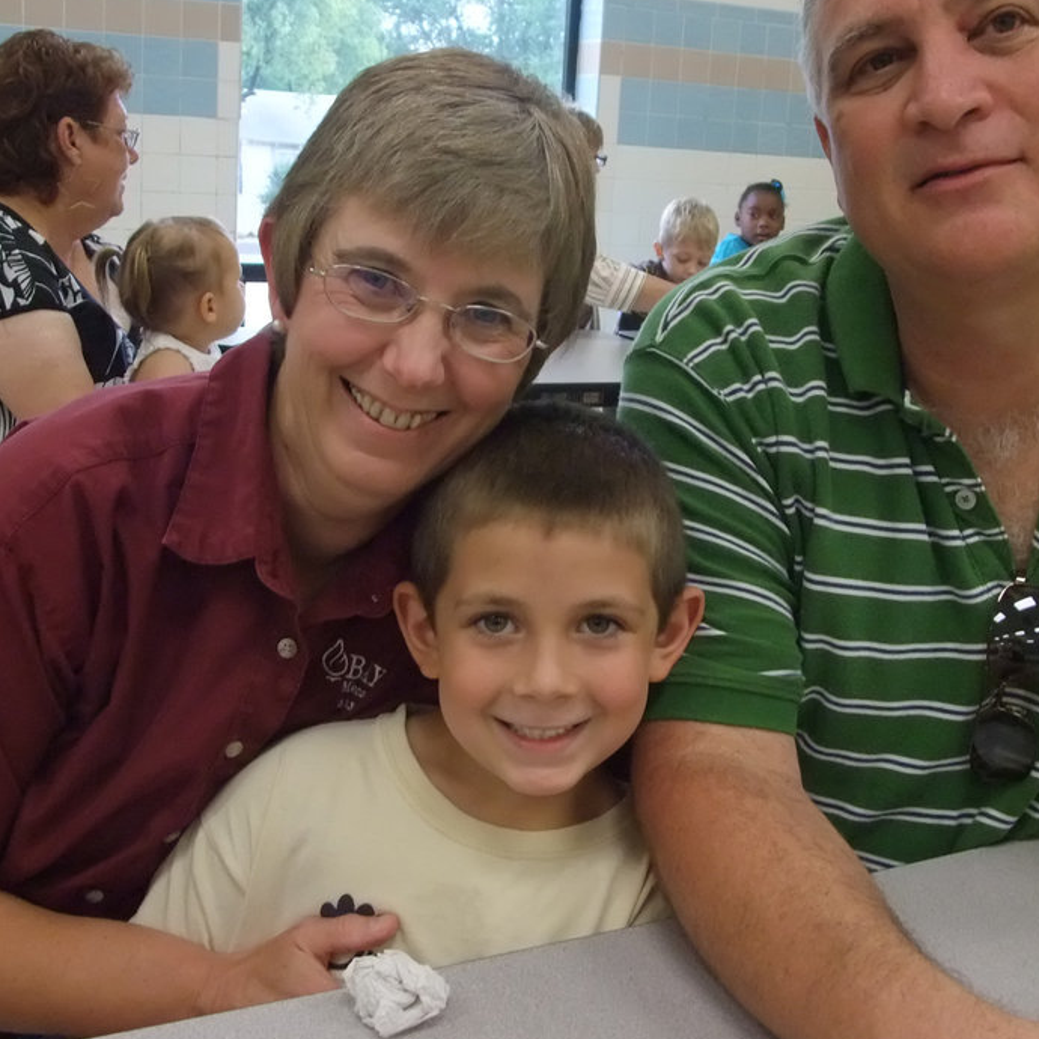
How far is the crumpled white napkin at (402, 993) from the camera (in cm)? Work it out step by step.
Endpoints: (354, 1012), (441, 974)
Real span: about 6.6 cm
Span in pixels = sqrt((441 - 354)^2 + (1012 - 974)^2) = 95 px
Focal length: about 1310 px
Distance from the camera = focal length * real span / span in pixels = 1310 * 6.6 / 95 = 91.0 cm
